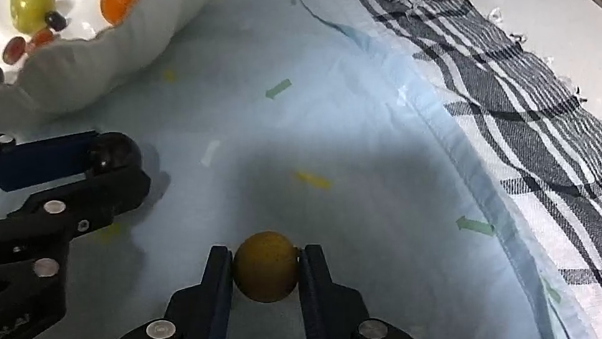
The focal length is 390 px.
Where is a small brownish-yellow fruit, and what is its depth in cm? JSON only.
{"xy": [264, 266], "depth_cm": 11.6}
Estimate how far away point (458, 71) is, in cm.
19.8
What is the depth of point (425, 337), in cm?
11.2
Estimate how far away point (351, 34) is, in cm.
21.8
